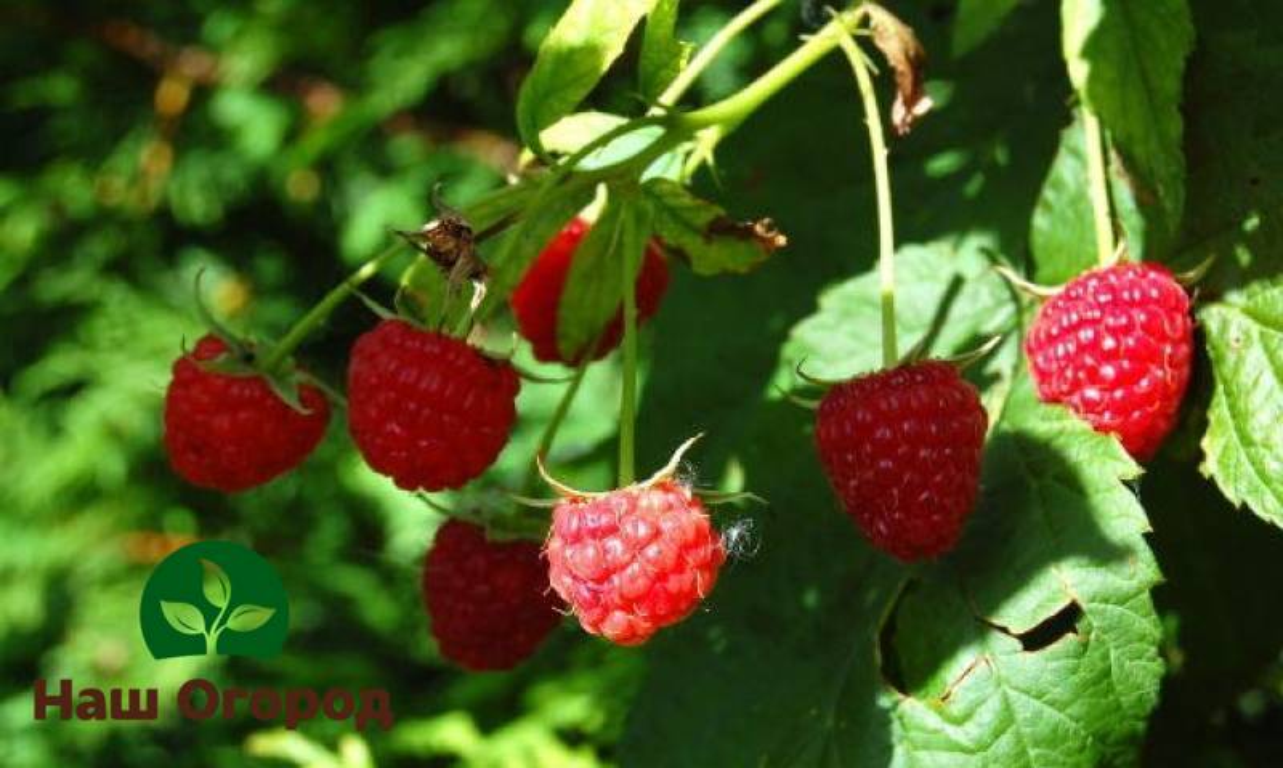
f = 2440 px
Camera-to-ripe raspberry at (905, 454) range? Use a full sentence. Measured from the camera, the ripe raspberry at (905, 454) is 26.1 centimeters away.
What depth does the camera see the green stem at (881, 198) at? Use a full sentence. The distance between the lens and the green stem at (881, 198) is 27.5 centimeters.
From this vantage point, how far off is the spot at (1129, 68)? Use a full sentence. Measured from the camera, the spot at (1129, 68) is 27.0 centimeters away.
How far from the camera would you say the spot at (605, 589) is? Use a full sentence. The distance between the lens and the spot at (605, 589) is 25.9 centimeters.
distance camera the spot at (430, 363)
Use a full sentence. The z-distance from the camera to the spot at (430, 363) is 27.3 centimeters.
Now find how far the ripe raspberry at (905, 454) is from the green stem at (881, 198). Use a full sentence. The Euclidean distance from the green stem at (881, 198) to the ripe raspberry at (905, 454) measures 3.2 centimeters.
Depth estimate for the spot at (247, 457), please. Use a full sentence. The z-distance from the camera to the spot at (247, 457) is 28.9 centimeters.
